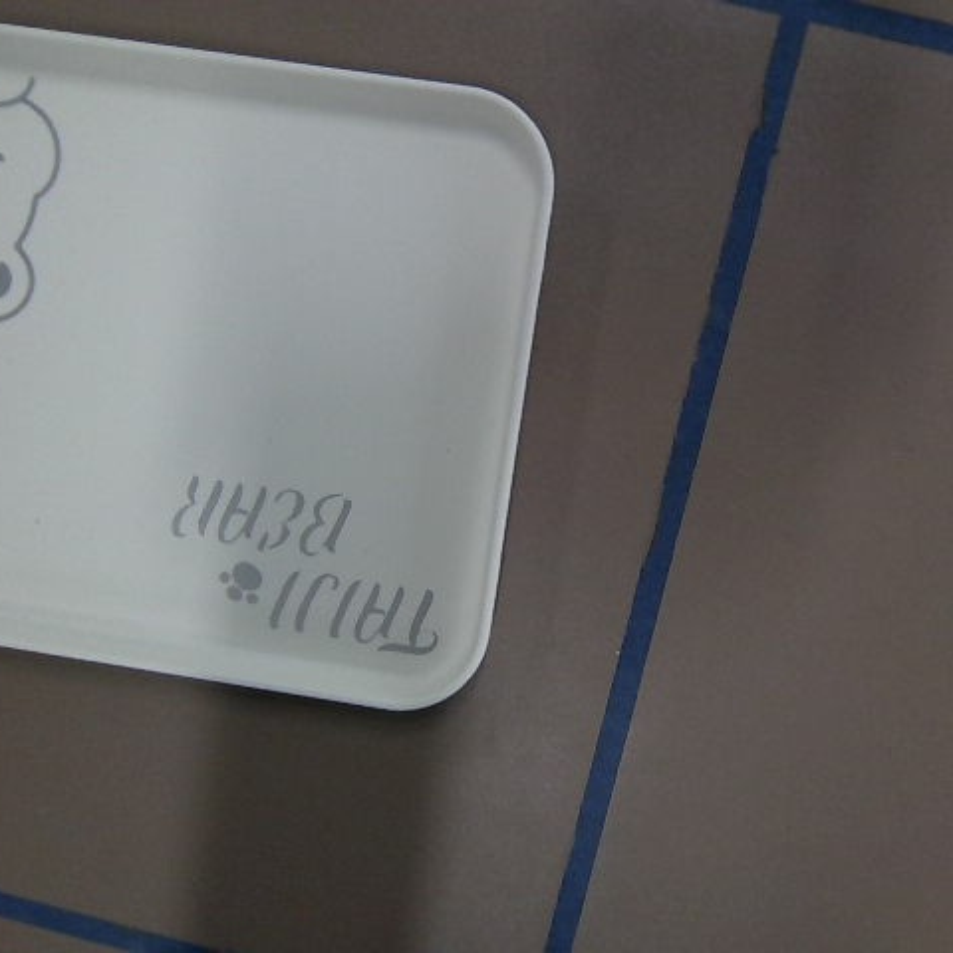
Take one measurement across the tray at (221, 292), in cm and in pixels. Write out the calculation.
Actual size: about 22.3 cm
Opposite edges: (154, 669), (236, 57)
Size in the image = sqrt((236 - 154)^2 + (669 - 57)^2) = 617 px
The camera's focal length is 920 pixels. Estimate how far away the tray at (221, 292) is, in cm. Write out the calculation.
Distance = focal length * actual size / size in the image = 920 * 22.3 / 617 = 33.3 cm
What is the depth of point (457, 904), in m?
0.348
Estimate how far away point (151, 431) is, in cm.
34.0
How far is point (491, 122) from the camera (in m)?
0.323
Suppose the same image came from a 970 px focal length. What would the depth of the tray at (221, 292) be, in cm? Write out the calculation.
Distance = focal length * actual size / size in the image = 970 * 22.3 / 617 = 35.1 cm
